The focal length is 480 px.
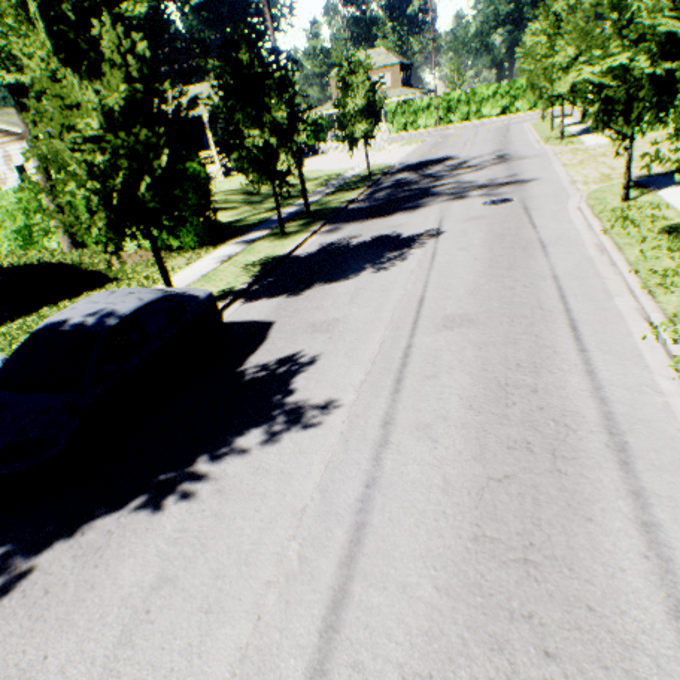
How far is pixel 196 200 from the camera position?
17730 millimetres

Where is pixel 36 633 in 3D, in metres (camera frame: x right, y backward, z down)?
(-2.83, -4.36, 2.75)

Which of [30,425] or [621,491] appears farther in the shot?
[30,425]

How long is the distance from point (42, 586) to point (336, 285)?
8663 mm

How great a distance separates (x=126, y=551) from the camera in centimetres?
510

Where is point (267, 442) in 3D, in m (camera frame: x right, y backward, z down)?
(-0.98, -6.46, 1.41)

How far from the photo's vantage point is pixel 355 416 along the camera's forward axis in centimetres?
664

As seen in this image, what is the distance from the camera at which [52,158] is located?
9.05 metres

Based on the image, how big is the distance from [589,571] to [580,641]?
0.66 m

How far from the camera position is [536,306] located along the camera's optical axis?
8880 millimetres

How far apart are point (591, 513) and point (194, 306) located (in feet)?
23.3

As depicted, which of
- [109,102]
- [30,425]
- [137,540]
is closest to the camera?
[137,540]

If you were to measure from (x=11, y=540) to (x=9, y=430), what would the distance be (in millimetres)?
1338

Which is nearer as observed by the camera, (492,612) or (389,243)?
(492,612)

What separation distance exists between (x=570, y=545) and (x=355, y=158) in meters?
39.4

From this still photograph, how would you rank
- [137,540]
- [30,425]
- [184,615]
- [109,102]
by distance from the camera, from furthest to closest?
[109,102]
[30,425]
[137,540]
[184,615]

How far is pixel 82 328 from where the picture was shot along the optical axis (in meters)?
7.25

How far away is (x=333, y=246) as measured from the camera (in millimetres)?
15609

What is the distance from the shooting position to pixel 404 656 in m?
3.54

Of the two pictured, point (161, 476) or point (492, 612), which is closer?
point (492, 612)

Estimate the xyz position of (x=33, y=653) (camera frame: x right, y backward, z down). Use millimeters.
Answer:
(-2737, -4165, 2820)

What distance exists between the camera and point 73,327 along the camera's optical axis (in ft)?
24.0

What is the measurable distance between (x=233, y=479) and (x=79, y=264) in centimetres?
1493
